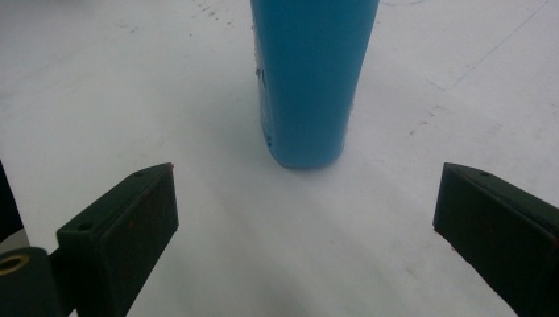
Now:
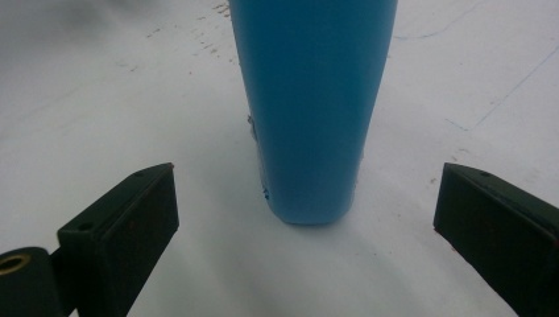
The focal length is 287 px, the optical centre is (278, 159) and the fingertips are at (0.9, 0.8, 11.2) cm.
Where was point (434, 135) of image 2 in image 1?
[415, 94]
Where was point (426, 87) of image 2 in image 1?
[411, 52]
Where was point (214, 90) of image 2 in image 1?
[215, 53]
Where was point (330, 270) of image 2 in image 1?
[326, 214]
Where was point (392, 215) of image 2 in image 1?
[376, 161]
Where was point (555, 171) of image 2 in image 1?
[514, 126]
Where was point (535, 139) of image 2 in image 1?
[501, 99]
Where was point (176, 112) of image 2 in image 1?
[179, 74]
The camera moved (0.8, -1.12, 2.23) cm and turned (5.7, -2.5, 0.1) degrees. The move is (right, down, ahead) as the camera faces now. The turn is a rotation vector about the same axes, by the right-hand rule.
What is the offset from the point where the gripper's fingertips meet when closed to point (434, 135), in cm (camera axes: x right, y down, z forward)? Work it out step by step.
Match in image 1: (415, 94)
Lens distortion: small
Corrected for the turn = (415, 94) rotated by (-5.7, 2.5, -0.1) degrees = (428, 122)
Parallax in y = 122 - 135 = -13 px
Pixels from centre = 122 - 159 = -37 px
Depth = (focal length * move down - pixels from centre * move ahead) / parallax = (287 * (-1.12) - (-37) * 2.23) / (-13) = (-321.44 - (-82.51)) / (-13) = -238.93 / (-13) = 18.4 cm
Right of the camera = (x - centre x) * depth / focal length = (434 - 278) * 18.4 / 287 = 10.0 cm
Down from the camera = (y - centre y) * depth / focal length = (135 - 159) * 18.4 / 287 = -1.5 cm
From the fingertips = (right, down, depth) - fingertips = (10.0, -1.5, 18.4) - (0.9, 0.8, 11.2) = (9.1, -2.3, 7.2) cm
If I closed now, would that point be between the fingertips? no
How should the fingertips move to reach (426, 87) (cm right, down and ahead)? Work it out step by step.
Match in image 1: (411, 52)
Lens distortion: small
Corrected for the turn = (411, 52) rotated by (-5.7, 2.5, -0.1) degrees = (422, 81)
Parallax in y = 81 - 87 = -6 px, too small to triangulate
Estimated depth ≈ 20.0 cm
Right of the camera = (x - centre x) * depth / focal length = (426 - 278) * 20.0 / 287 = 10.3 cm
Down from the camera = (y - centre y) * depth / focal length = (87 - 159) * 20.0 / 287 = -5.0 cm
From the fingertips = (right, down, depth) - fingertips = (10.3, -5.0, 20.0) - (0.9, 0.8, 11.2) = (9.4, -5.8, 8.8) cm
If I closed now, would that point be between the fingertips? no
